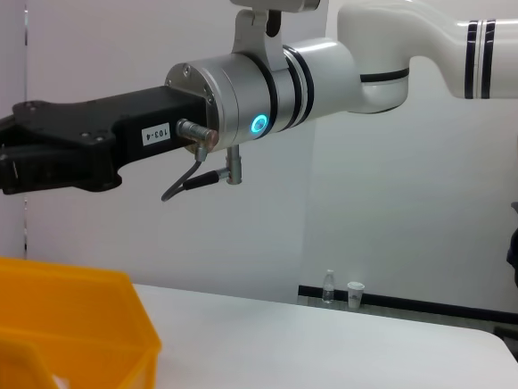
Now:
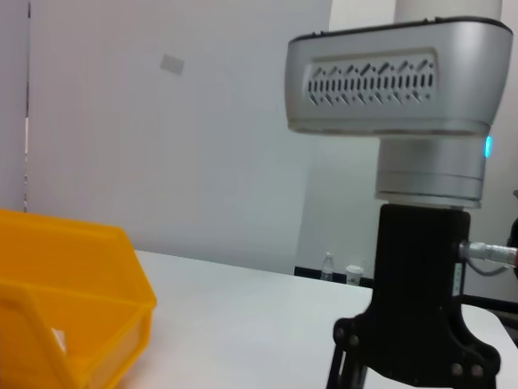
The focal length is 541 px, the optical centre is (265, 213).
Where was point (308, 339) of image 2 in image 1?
[314, 373]
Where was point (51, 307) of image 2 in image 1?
[55, 354]
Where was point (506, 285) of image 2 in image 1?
[508, 295]
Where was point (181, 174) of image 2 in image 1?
[181, 206]
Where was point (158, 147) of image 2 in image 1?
[157, 180]
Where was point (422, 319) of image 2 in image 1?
moved
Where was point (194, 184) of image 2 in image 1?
[194, 215]
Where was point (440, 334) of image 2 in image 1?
moved
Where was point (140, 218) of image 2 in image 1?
[141, 251]
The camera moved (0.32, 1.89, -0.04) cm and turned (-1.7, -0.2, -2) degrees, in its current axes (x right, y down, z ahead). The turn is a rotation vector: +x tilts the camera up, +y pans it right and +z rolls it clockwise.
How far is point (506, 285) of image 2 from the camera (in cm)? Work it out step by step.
Same point in image 1: (508, 295)
Lens distortion: small
Corrected for the turn = (508, 295) rotated by (1.7, 0.2, 2) degrees = (507, 287)
Shift in y = 287 - 285 = 2 px, too small to triangulate
Estimated depth ≈ 281.7 cm
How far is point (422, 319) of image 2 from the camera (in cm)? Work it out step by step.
Same point in image 1: it moved, so can't triangulate
Estimated depth ≈ 27.1 cm
